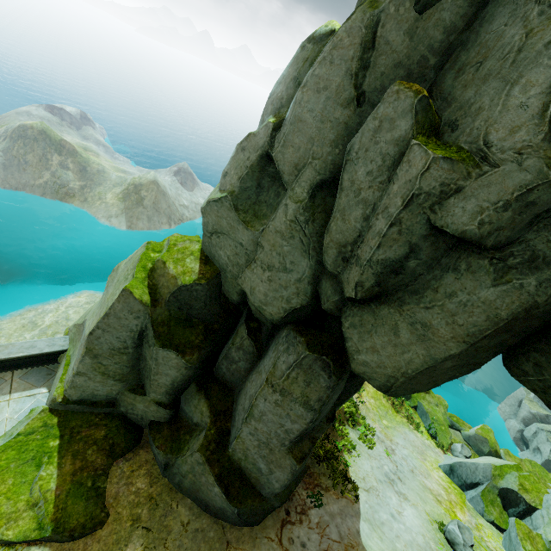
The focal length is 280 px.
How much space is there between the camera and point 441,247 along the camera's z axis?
14.2ft

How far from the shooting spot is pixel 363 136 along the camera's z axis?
183 inches

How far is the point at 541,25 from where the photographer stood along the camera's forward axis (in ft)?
10.5

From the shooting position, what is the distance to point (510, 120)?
3293mm

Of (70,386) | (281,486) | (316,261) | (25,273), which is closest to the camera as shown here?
(316,261)

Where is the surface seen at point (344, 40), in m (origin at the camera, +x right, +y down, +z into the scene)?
(1.18, -4.02, 4.70)

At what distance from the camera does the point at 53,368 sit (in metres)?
11.2

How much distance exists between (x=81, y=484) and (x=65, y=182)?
134 feet

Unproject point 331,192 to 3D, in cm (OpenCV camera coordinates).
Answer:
(118, -177, 588)

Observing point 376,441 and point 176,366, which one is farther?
point 376,441

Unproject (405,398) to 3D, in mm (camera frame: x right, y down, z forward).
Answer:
(10445, 9825, 22062)

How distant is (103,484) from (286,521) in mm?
6084

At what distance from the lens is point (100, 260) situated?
34.1 metres

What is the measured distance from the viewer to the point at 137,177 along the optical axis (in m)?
39.4

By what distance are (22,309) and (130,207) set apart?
19.4 metres

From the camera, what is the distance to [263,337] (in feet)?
30.5

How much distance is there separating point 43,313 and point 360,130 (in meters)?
28.7

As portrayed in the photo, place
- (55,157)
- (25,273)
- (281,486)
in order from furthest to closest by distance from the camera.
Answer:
(55,157), (25,273), (281,486)

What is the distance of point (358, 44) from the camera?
183 inches

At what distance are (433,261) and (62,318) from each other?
2801 centimetres

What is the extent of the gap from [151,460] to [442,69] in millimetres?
12970

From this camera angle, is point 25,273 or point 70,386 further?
point 25,273

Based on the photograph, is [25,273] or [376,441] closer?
[376,441]
